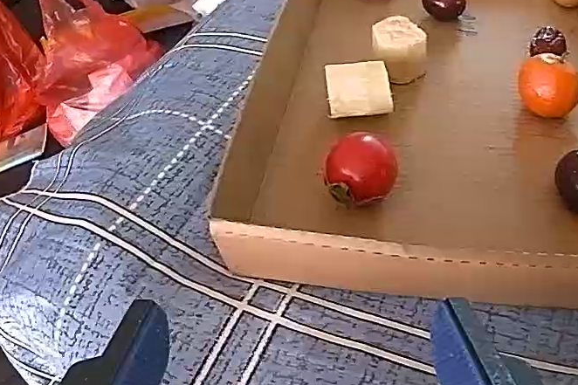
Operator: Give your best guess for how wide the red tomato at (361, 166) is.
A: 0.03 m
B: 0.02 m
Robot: A: 0.03 m
